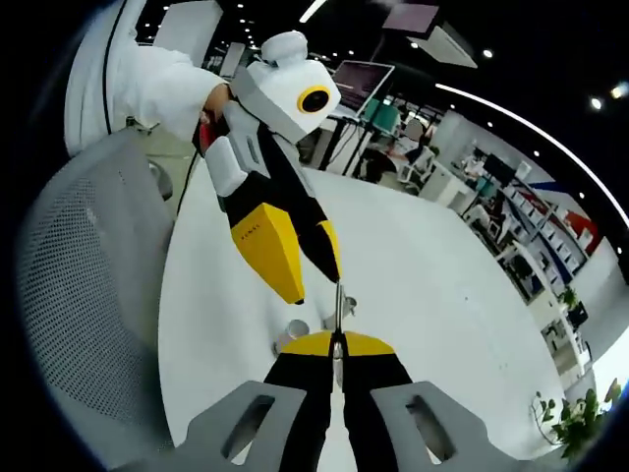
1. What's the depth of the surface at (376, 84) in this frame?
53.3 cm
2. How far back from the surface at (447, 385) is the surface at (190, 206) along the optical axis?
7.0 cm
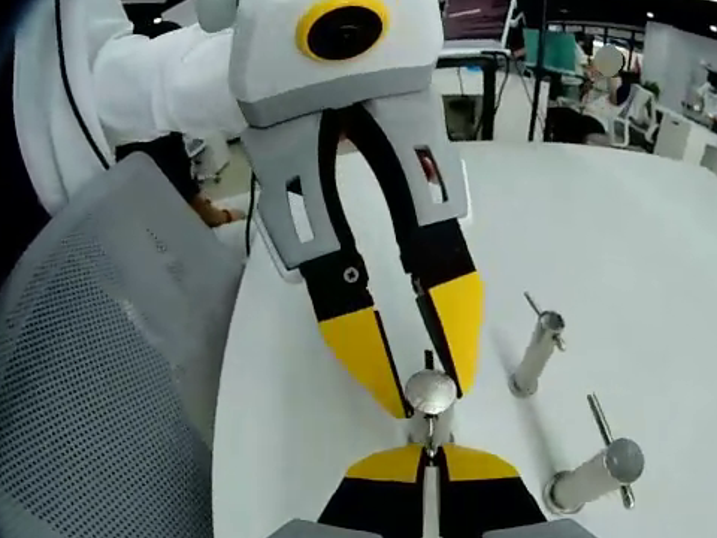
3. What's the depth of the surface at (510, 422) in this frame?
14.8 cm
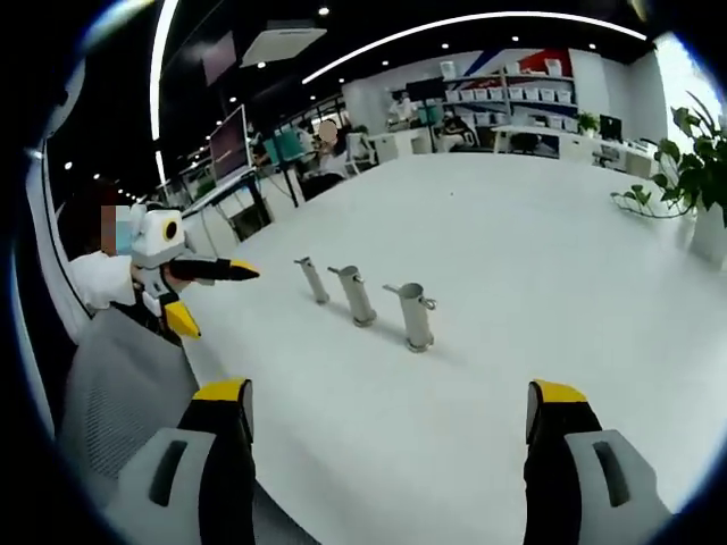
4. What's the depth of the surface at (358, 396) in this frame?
18.5 cm
